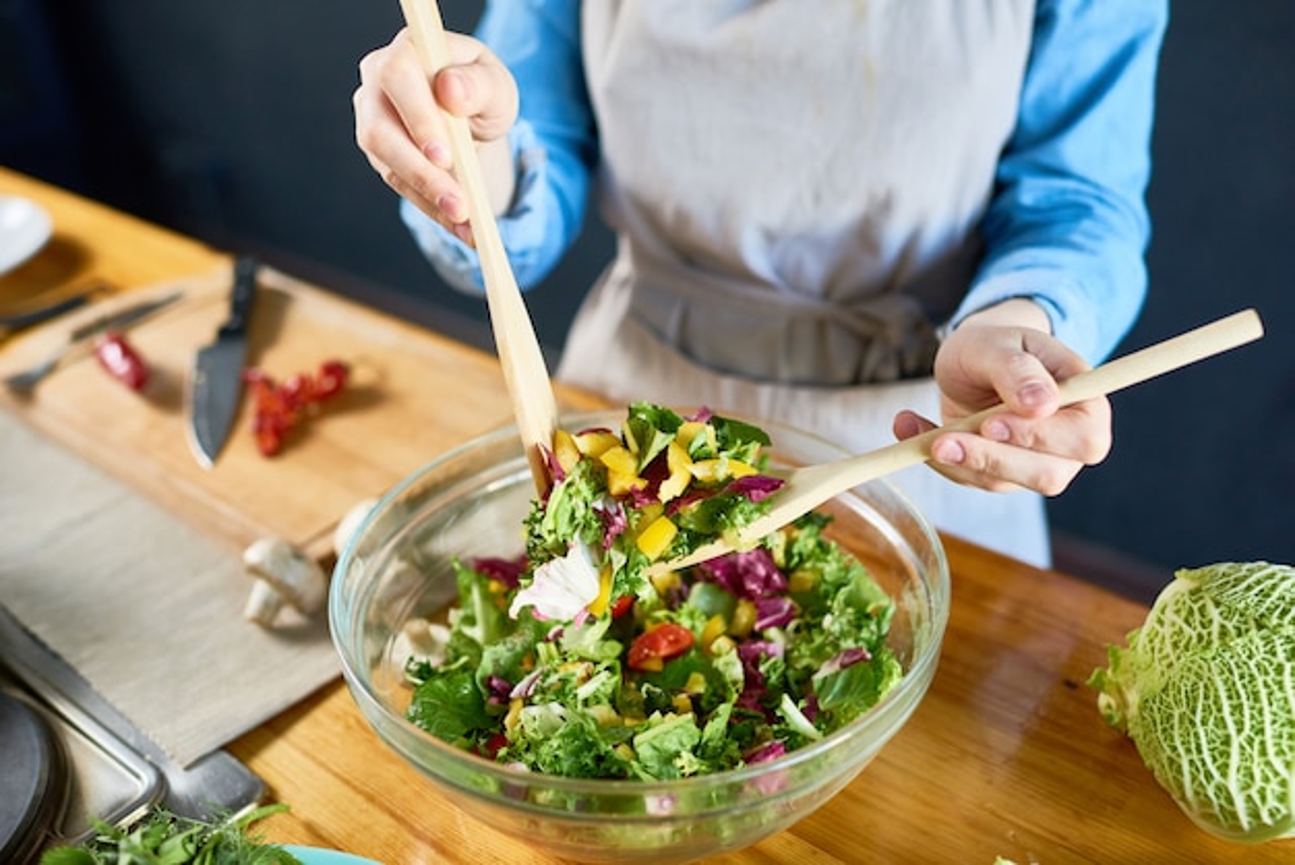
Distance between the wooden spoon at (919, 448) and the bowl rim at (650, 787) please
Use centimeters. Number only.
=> 18.5
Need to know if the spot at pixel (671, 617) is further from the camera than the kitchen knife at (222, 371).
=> No.
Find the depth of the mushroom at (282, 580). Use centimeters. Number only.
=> 87.7
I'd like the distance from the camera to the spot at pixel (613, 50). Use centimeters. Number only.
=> 102.5
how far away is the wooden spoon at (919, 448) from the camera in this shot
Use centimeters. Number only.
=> 73.2
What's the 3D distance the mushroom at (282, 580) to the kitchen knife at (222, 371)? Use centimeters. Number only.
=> 27.2
